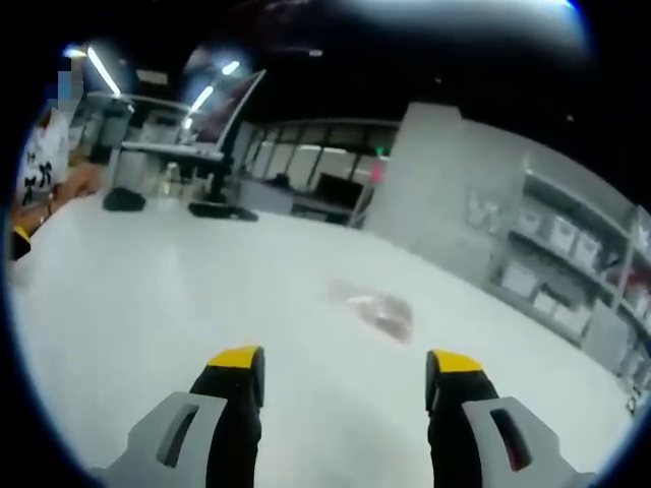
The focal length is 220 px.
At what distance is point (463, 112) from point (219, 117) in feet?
11.474

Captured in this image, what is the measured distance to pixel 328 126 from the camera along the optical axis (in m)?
4.130

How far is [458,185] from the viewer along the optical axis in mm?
2607

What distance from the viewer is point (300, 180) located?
4.478 meters

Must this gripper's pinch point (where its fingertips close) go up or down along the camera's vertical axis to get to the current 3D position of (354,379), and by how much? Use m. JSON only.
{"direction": "down", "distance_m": 0.046}

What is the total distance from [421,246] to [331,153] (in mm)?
2653

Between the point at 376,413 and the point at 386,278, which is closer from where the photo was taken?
the point at 376,413

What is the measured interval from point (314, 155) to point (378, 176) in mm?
1788

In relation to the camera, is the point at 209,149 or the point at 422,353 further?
the point at 209,149

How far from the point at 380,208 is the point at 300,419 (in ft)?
10.792

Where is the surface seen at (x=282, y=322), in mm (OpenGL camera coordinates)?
(-52, -66, -188)

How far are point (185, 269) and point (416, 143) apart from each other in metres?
3.521

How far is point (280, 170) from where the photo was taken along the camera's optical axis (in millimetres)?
4807

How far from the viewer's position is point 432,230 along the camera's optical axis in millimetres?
2799

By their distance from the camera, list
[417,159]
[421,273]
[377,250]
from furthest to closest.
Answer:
[417,159], [377,250], [421,273]

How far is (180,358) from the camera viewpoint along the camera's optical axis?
0.099 m

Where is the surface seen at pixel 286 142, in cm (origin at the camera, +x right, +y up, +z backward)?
(-127.5, 271.6, -473.4)

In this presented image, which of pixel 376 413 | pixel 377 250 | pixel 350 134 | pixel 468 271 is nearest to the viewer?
pixel 376 413

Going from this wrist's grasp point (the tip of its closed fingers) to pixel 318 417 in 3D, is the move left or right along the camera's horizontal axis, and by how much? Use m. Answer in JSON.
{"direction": "left", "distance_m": 0.023}

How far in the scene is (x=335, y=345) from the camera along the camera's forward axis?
185 millimetres

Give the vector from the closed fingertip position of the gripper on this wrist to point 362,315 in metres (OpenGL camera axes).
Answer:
(0.019, -0.022, -0.125)

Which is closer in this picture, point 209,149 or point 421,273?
point 209,149

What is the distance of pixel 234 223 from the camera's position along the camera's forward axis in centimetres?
42.2

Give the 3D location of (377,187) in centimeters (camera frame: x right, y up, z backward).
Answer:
(63.8, 102.5, -326.6)

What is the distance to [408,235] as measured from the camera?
117.18 inches

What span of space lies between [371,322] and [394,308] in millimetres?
39

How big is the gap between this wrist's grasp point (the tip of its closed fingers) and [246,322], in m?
0.098
